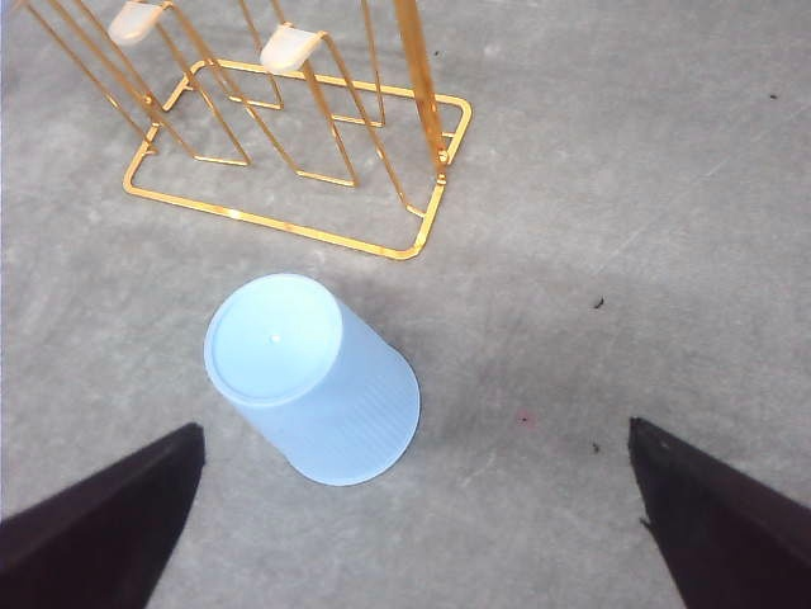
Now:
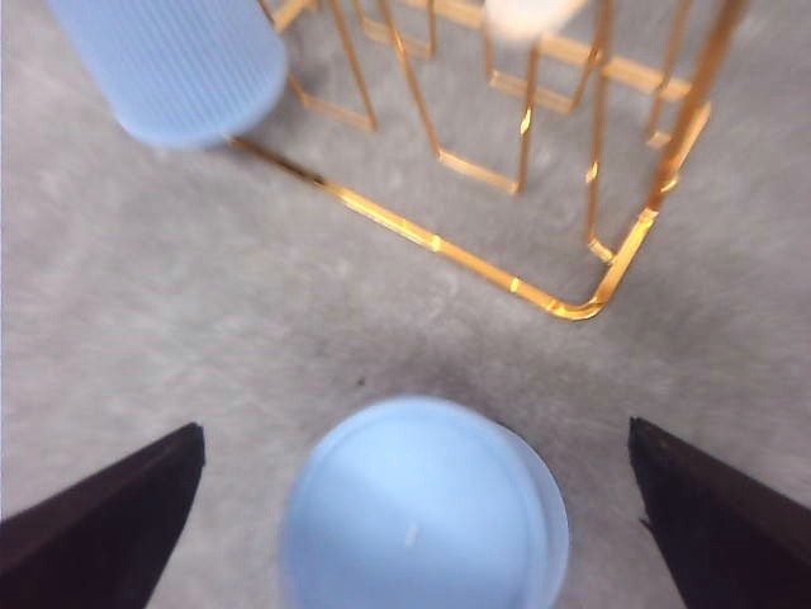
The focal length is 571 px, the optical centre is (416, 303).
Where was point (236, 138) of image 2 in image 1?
[148, 195]
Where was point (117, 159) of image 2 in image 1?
[60, 228]
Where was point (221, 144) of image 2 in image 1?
[137, 201]
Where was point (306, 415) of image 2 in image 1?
hidden
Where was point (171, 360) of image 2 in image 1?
[128, 355]
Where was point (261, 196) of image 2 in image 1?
[175, 229]
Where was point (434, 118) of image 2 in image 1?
[290, 152]
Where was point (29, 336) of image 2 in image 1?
[15, 366]
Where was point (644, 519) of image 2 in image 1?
on the gripper
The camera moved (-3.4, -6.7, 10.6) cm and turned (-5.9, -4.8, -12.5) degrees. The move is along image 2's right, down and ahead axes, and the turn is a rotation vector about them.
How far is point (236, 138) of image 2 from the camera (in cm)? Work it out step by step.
Match in image 1: (148, 195)
Lens distortion: small
Corrected for the turn = (148, 195) rotated by (5.9, 4.8, 12.5) degrees = (233, 87)
Shift in y = 87 − 138 = -51 px
Pixels from centre = 87 − 303 = -216 px
Depth = (focal length × move down − pixels from centre × move ahead) ÷ shift = (571 × (-6.7) − (-216) × 10.6) ÷ (-51) = (-3825.7 − (-2289.6)) ÷ (-51) = -1536.1 ÷ (-51) = 30.1 cm
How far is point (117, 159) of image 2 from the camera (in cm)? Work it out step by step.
Match in image 1: (60, 228)
Lens distortion: small
Corrected for the turn = (60, 228) rotated by (5.9, 4.8, 12.5) degrees = (145, 103)
Shift in y = 103 − 159 = -56 px
Pixels from centre = 103 − 303 = -200 px
Depth = (focal length × move down − pixels from centre × move ahead) ÷ shift = (571 × (-6.7) − (-200) × 10.6) ÷ (-56) = (-3825.7 − (-2120)) ÷ (-56) = -1705.7 ÷ (-56) = 30.5 cm
